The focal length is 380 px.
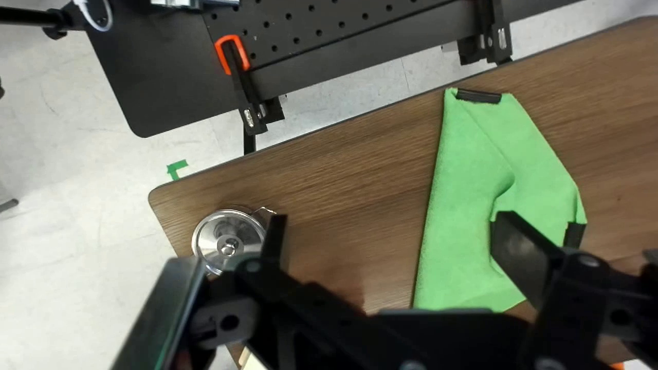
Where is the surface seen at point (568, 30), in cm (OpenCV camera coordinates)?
(66.1, -43.4, 104.8)

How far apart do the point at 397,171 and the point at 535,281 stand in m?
0.344

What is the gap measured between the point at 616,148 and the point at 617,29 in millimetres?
131

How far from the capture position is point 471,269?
0.490m

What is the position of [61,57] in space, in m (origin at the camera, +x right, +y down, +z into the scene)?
(-0.848, -0.408, 1.194)

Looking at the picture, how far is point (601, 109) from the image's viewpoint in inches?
16.61

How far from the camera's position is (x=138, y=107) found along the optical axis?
466mm

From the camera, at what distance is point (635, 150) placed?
434 mm

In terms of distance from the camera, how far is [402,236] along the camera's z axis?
49.3 centimetres

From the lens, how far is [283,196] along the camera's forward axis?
1.606ft

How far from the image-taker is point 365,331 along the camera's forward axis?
0.081 metres

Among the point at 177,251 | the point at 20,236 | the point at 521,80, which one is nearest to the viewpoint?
the point at 521,80

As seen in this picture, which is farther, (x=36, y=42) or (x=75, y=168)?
(x=75, y=168)

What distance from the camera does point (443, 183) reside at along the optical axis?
17.93 inches

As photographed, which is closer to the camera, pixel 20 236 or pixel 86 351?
pixel 20 236

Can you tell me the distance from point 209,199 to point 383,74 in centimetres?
78.7

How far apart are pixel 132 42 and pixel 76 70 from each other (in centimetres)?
98.3

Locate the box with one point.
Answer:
(252, 363)
